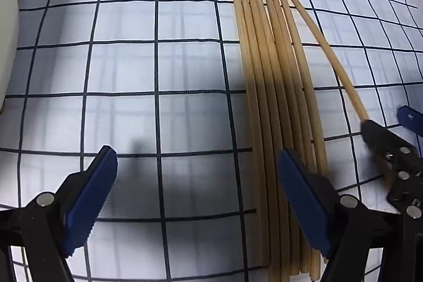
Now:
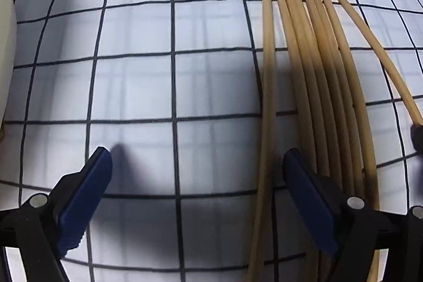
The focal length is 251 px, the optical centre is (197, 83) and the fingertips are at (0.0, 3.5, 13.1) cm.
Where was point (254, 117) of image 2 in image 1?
[220, 93]
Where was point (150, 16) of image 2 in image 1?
[138, 11]
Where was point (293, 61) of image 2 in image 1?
[253, 52]
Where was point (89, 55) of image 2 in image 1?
[85, 40]
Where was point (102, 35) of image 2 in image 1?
[96, 25]
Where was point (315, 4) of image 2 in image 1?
[275, 7]
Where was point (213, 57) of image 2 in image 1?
[188, 46]
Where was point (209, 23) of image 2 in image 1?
[186, 19]
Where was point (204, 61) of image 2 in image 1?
[181, 49]
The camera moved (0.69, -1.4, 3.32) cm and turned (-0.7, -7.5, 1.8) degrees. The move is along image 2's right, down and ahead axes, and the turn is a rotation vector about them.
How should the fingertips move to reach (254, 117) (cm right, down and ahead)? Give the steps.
In image 1: (220, 93)
Lens distortion: small
Without the rotation = (220, 93) rotated by (0.7, 7.5, -1.8) degrees = (254, 89)
Shift in y = 89 - 117 = -28 px
Pixels from centre = 89 - 83 = 6 px
Depth = (focal length * move down - pixels from centre * move ahead) / shift = (251 * (-1.4) - 6 * 3.32) / (-28) = (-351.4 - 19.92) / (-28) = -371.32 / (-28) = 13.3 cm
Right of the camera = (x - centre x) * depth / focal length = (254 - 197) * 13.3 / 251 = 3.0 cm
Down from the camera = (y - centre y) * depth / focal length = (117 - 83) * 13.3 / 251 = 1.8 cm
Offset = (right, down, depth) - fingertips = (3.0, 1.8, 13.3) - (0.0, 3.5, 13.1) = (3.0, -1.7, 0.2) cm
Would the fingertips close on that exact spot? maybe
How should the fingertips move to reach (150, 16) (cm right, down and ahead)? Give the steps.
In image 1: (138, 11)
Lens distortion: too large to triangulate
Estimated depth ~ 15.3 cm
Right of the camera ~ -3.0 cm
Down from the camera ~ -4.2 cm
Offset = (right, down, depth) - fingertips = (-3.0, -4.2, 15.3) - (0.0, 3.5, 13.1) = (-3.0, -7.7, 2.2) cm
Would the fingertips close on that exact spot? no
